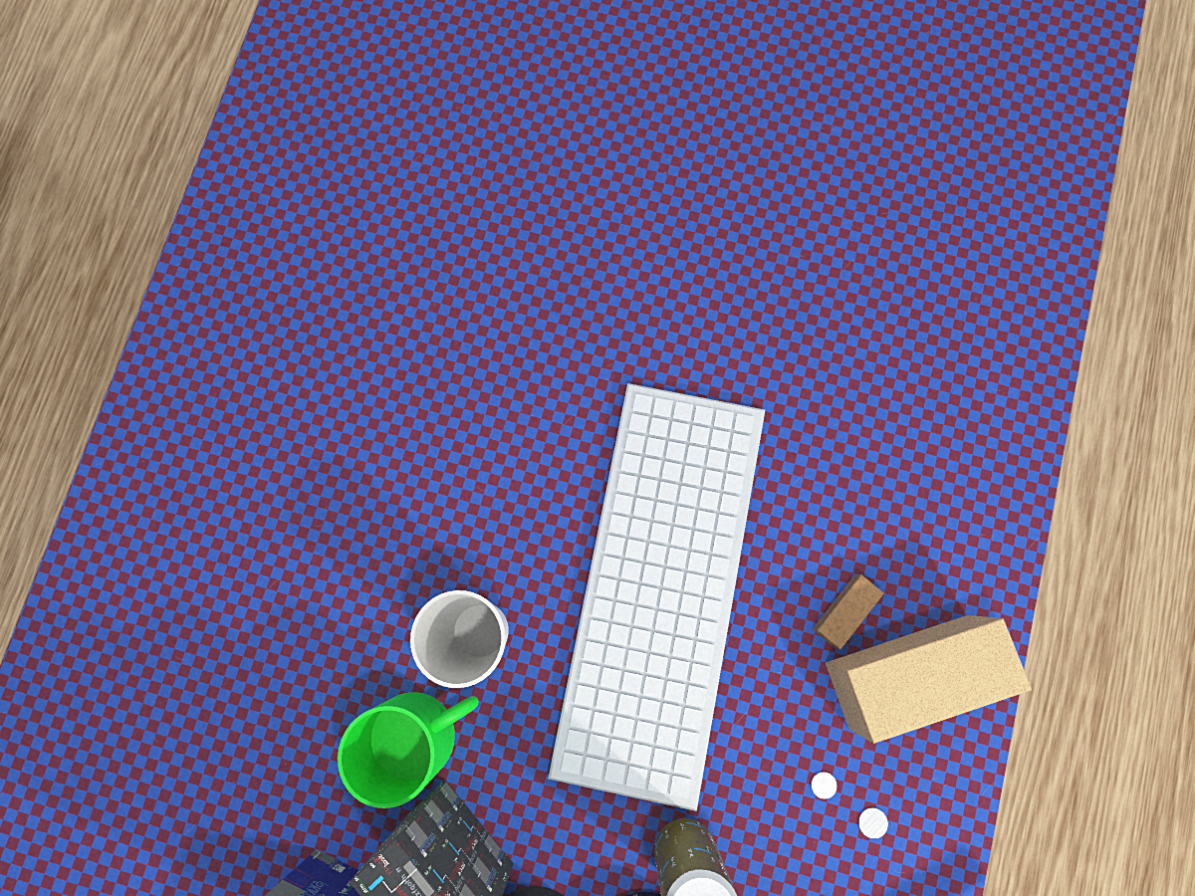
point x=837, y=69 or the box near x=847, y=611 nearer camera: The box near x=847, y=611.
point x=1083, y=144 depth: 79.1cm.
the keyboard near x=658, y=598 to the coin near x=824, y=784 straight line: 21.4cm.
line length point x=668, y=746 to the box near x=847, y=611: 19.5cm.
the coin near x=824, y=784 camera range: 69.1cm.
